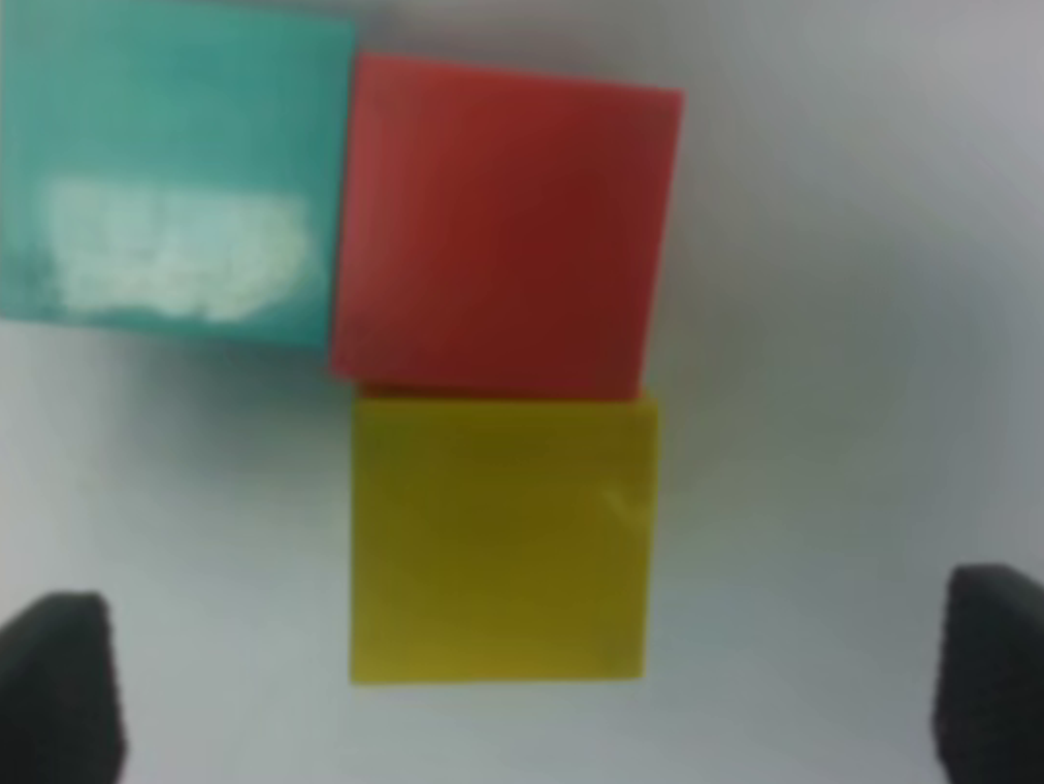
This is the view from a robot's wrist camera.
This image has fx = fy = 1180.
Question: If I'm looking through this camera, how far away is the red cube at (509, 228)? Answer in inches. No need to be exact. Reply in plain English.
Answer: 6 inches.

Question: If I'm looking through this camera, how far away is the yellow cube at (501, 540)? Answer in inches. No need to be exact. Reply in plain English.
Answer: 6 inches.

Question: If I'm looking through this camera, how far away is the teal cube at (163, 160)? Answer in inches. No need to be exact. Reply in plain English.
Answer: 6 inches.

